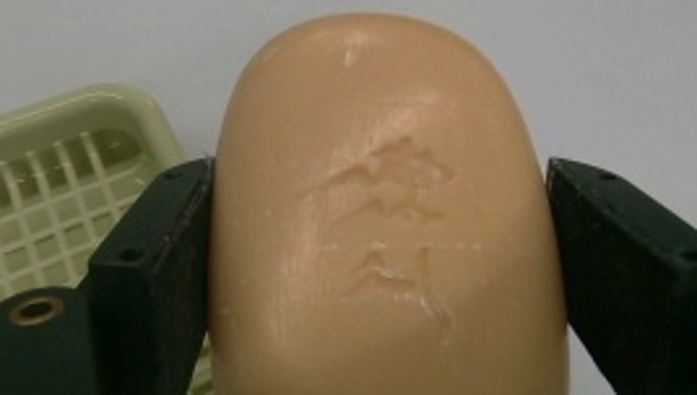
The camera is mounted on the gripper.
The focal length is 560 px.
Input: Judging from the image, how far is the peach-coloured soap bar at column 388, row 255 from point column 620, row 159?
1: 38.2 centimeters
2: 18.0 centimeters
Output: 2
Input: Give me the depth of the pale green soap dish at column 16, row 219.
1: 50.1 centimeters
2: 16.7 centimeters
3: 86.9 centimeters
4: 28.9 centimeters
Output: 2
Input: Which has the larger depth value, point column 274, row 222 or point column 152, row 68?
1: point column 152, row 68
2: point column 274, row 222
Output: 1
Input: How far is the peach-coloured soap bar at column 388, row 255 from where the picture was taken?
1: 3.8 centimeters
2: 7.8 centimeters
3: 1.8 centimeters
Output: 2
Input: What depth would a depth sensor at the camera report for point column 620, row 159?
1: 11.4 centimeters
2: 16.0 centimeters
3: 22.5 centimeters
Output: 3
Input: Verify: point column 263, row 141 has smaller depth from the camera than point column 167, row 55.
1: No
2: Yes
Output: 2
